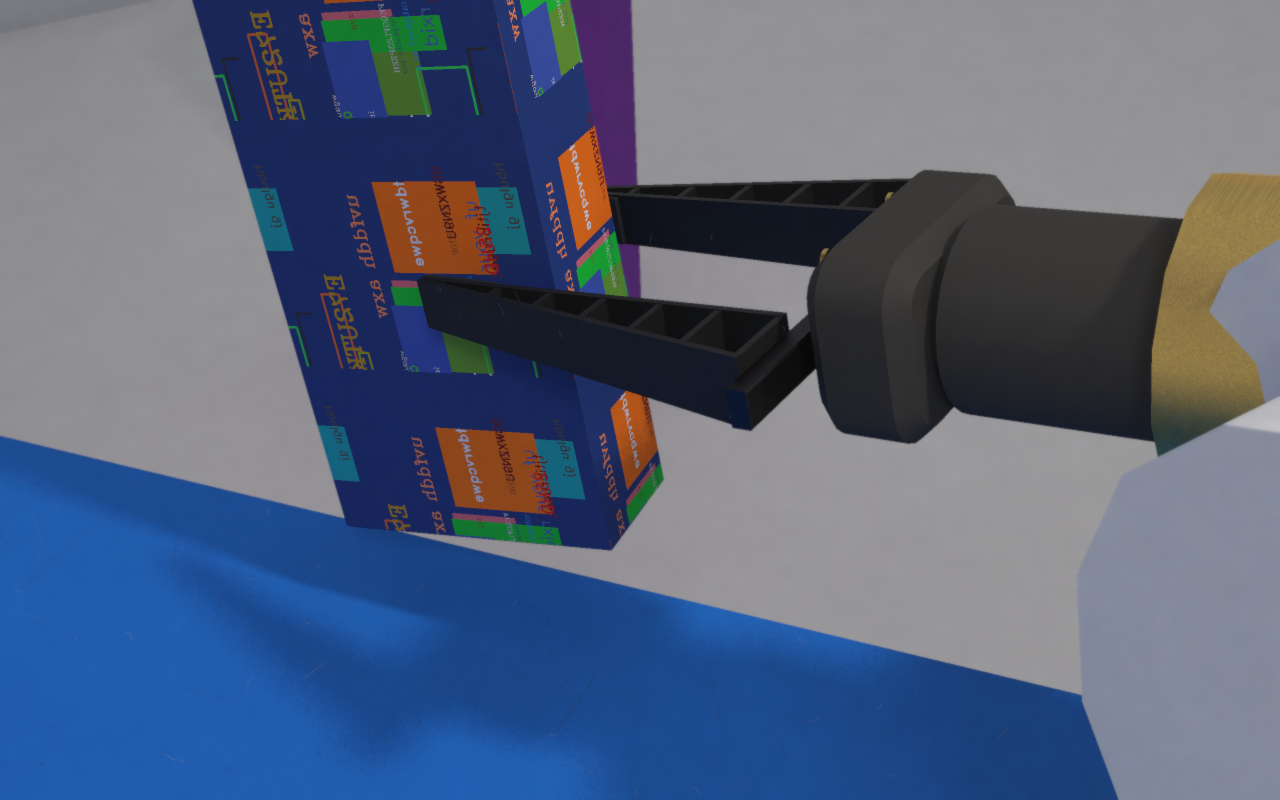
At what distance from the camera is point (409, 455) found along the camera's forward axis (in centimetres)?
55.0

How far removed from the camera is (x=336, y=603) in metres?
0.595

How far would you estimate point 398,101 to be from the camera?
48.7 centimetres

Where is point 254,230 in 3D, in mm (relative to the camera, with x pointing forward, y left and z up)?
(2441, 518, 228)

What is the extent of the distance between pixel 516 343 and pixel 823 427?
1.600 meters

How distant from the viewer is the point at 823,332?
421mm

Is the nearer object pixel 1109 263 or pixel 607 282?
pixel 1109 263

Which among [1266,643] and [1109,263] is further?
[1109,263]

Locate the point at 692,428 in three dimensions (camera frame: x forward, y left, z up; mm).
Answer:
(2062, -60, -32)

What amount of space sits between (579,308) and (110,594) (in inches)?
8.93

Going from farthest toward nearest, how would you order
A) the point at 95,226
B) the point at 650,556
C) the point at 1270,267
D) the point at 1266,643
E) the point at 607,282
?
1. the point at 95,226
2. the point at 650,556
3. the point at 607,282
4. the point at 1270,267
5. the point at 1266,643

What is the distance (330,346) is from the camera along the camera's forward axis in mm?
541

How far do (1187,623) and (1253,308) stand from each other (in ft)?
0.474

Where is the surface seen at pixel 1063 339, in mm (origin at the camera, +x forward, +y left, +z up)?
(398, -93, 13)

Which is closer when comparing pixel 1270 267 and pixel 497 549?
pixel 1270 267

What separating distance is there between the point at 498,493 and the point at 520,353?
79mm

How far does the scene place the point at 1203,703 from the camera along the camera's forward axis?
0.771 feet

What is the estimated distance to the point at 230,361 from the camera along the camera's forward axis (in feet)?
7.201

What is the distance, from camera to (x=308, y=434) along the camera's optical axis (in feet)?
6.801

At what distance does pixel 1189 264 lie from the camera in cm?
37.4

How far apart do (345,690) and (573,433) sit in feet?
0.382

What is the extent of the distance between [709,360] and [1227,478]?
0.700 ft

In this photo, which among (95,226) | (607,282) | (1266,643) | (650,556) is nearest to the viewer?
(1266,643)
